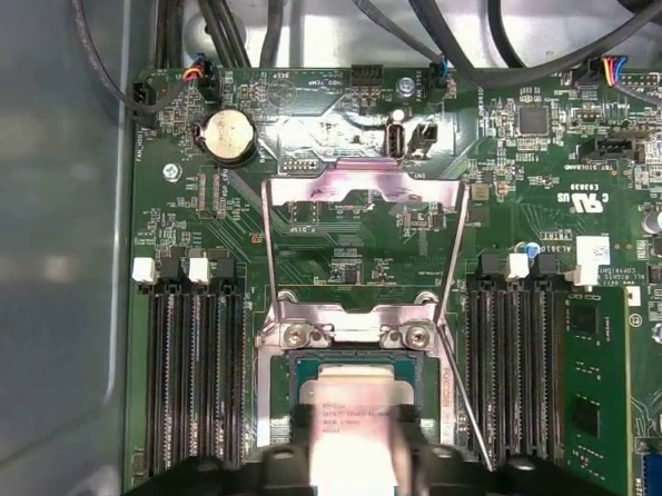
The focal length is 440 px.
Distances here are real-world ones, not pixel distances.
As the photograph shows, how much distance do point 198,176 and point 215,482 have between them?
118 millimetres

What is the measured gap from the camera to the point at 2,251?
111 millimetres

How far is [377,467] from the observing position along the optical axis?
155mm

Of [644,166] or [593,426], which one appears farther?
[644,166]

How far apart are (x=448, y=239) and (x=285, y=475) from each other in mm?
109

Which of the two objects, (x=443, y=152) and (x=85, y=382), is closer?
(x=85, y=382)

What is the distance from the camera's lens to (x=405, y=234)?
17.5 centimetres

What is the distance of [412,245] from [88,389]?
0.423 ft

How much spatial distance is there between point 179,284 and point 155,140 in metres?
0.06

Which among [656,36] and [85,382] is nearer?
[85,382]

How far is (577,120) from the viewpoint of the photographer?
0.18m

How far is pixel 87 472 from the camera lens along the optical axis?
15.0 cm

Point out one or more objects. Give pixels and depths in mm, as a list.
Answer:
- socket (309, 370): 165 mm
- cpu (355, 432): 154 mm

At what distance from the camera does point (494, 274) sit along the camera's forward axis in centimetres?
15.9

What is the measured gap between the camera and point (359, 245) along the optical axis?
17.5 cm

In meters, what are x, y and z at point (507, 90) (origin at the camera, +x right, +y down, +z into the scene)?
(0.072, -0.064, 0.180)

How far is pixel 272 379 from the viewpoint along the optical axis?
0.555ft

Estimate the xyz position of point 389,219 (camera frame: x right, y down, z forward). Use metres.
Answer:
(0.023, -0.011, 0.176)
